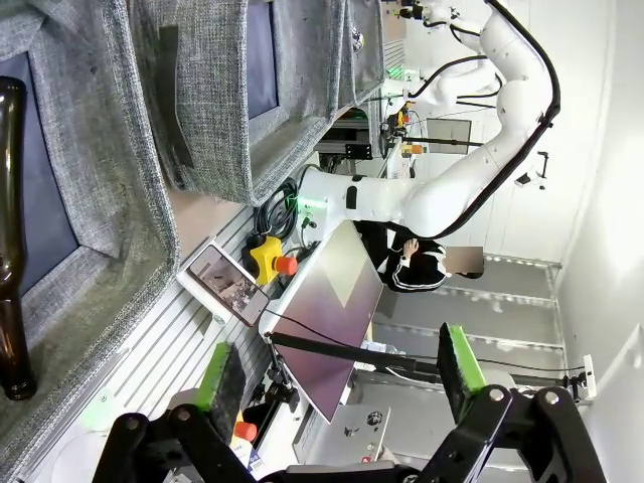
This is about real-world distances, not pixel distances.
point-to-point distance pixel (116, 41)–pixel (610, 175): 3533 mm
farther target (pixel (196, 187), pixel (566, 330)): pixel (566, 330)
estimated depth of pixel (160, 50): 240 mm
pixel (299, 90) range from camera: 510 mm
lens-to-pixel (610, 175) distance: 2437 mm
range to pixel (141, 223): 266 mm
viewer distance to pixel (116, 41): 173 mm
